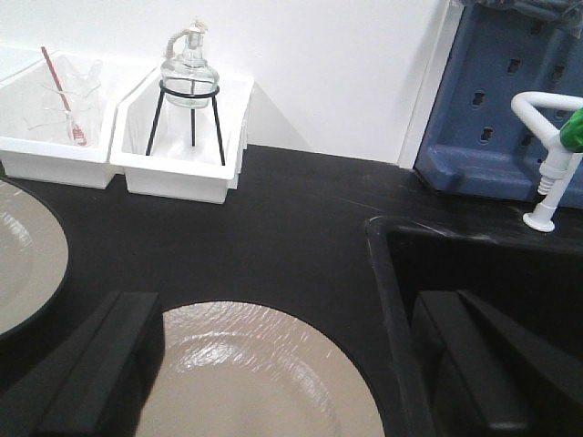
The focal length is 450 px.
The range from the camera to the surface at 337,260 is 54 centimetres.
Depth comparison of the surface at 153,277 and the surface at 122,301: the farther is the surface at 153,277.
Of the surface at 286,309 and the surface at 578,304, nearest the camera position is the surface at 286,309.
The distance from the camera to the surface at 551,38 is 65 centimetres.
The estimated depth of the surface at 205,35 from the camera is 70 centimetres.
